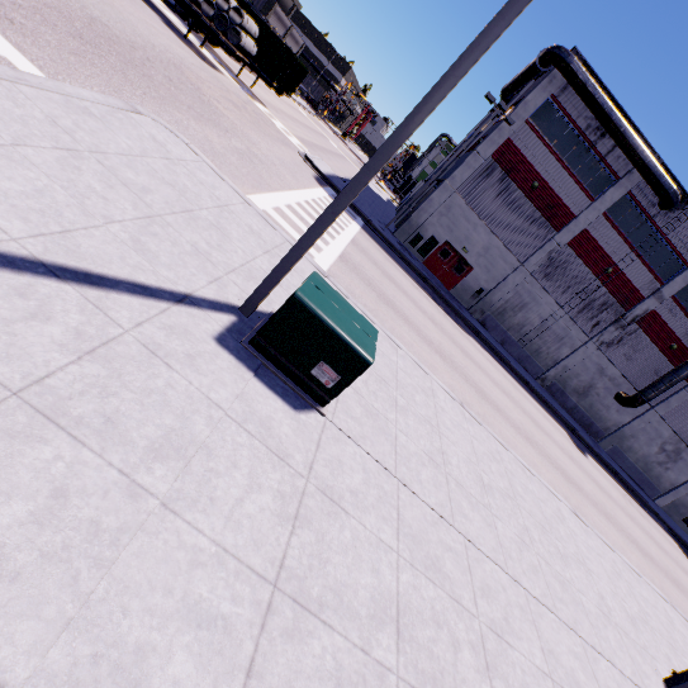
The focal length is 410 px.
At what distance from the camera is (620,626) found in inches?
319

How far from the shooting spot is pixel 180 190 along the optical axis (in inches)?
285

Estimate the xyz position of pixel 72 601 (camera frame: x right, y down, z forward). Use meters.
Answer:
(-1.52, 1.44, 2.31)

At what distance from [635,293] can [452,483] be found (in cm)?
2914

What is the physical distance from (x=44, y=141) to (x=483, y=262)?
90.7 ft

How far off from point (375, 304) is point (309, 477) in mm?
8818

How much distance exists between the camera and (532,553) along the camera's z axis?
747 cm

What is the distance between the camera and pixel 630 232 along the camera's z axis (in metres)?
27.1

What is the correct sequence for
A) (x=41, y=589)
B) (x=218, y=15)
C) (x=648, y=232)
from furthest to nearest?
(x=648, y=232) → (x=218, y=15) → (x=41, y=589)

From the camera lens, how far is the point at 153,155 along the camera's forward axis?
7479 mm

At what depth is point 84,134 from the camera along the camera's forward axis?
612 cm

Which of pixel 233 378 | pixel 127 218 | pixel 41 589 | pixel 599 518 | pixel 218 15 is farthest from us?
pixel 218 15

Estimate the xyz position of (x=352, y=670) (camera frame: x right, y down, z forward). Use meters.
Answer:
(0.07, 2.62, 3.25)

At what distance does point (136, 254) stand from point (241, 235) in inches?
122

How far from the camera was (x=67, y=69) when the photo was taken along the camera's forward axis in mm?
8052

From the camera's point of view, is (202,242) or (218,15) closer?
(202,242)

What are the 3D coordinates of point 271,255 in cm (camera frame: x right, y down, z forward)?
(-146, -181, 831)

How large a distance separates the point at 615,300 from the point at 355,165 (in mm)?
43005

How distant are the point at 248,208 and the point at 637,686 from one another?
1176cm

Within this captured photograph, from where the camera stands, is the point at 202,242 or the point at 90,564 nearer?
the point at 90,564

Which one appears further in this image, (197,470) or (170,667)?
(197,470)

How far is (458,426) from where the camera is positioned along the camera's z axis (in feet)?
31.0

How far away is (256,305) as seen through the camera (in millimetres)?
5759
